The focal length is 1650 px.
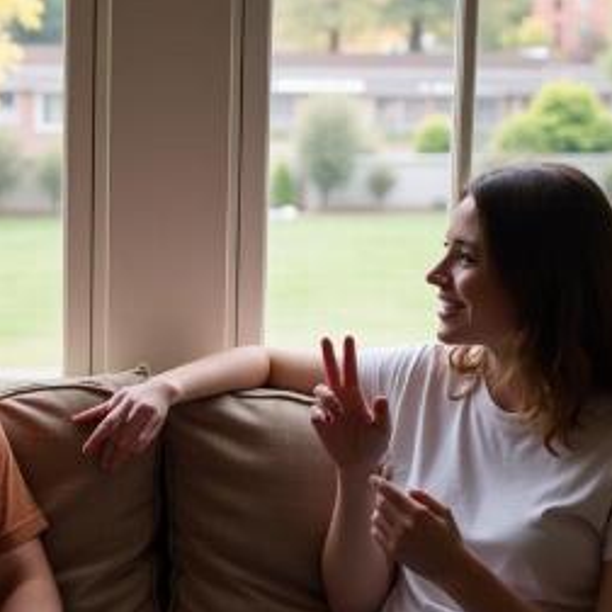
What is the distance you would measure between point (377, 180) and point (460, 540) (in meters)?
0.96

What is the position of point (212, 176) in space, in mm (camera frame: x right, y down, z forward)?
(-152, -209, 2674)

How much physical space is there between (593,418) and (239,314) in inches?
32.9

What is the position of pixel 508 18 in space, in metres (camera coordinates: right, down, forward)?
(0.33, -0.48, 2.83)

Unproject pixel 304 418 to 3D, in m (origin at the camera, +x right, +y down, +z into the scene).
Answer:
(0.00, 0.17, 2.43)

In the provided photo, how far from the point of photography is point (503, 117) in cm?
285

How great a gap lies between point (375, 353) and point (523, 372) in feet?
0.99

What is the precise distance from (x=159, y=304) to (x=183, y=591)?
0.52 m

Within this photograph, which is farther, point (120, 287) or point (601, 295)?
point (120, 287)

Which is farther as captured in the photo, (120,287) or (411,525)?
(120,287)

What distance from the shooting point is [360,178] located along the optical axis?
9.27 ft

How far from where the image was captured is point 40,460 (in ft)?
7.71

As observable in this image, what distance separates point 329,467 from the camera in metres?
2.38

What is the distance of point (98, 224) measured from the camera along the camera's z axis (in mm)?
2746

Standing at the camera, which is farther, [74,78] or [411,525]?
[74,78]

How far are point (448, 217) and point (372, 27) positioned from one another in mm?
342

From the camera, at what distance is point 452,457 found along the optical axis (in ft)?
7.17

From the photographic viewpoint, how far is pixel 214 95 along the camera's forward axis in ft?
8.74

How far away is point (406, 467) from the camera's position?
2.26m

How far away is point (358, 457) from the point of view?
86.2 inches

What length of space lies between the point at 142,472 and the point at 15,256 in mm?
563
